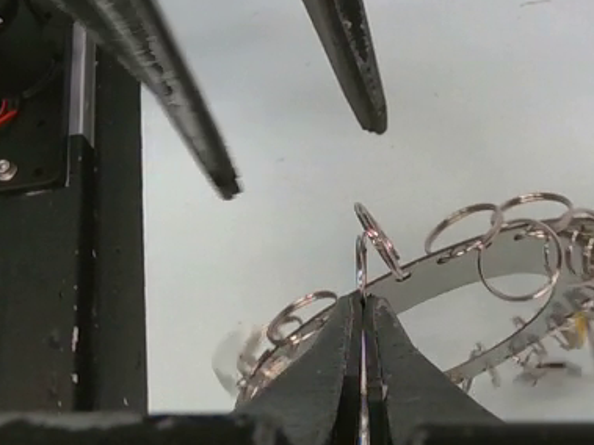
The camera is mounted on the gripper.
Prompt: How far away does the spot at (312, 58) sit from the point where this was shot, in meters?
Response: approx. 0.472 m

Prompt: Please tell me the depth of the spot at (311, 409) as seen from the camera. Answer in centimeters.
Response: approx. 8.1 cm

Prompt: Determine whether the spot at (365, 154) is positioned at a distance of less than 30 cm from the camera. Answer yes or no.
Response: no

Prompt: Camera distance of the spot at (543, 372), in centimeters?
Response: approx. 35.5 cm

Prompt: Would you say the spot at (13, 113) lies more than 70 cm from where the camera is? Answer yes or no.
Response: no

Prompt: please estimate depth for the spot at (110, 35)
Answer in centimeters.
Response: approx. 13.6 cm

